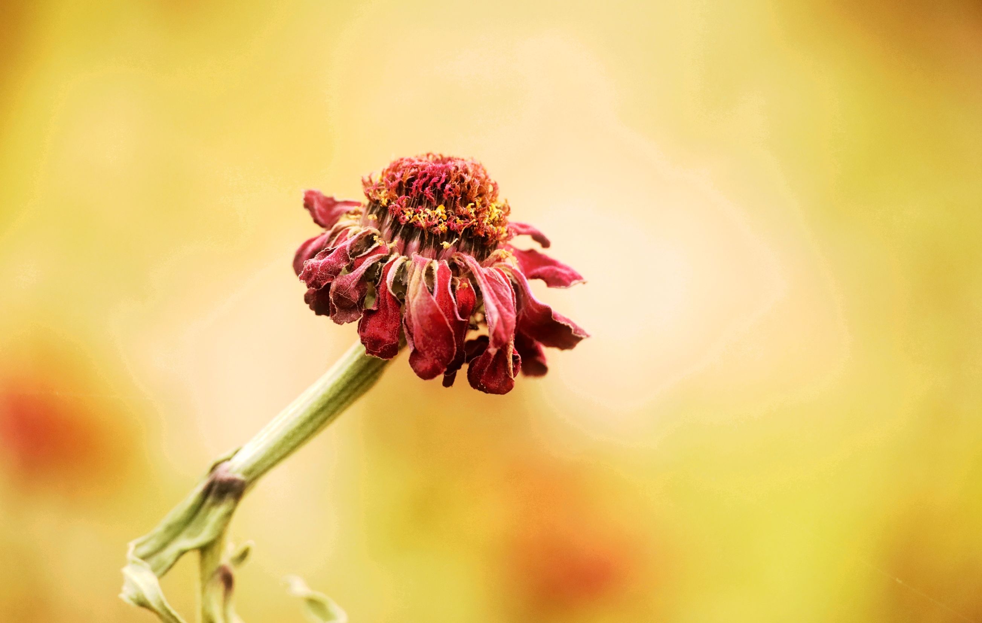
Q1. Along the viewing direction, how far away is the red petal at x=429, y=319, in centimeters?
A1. Approx. 9.9 centimetres

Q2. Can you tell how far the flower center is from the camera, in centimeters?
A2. Approx. 11.1 centimetres

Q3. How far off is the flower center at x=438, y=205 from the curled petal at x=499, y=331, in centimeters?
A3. Approx. 2.5 centimetres

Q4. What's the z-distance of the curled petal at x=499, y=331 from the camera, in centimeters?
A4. Approx. 9.9 centimetres

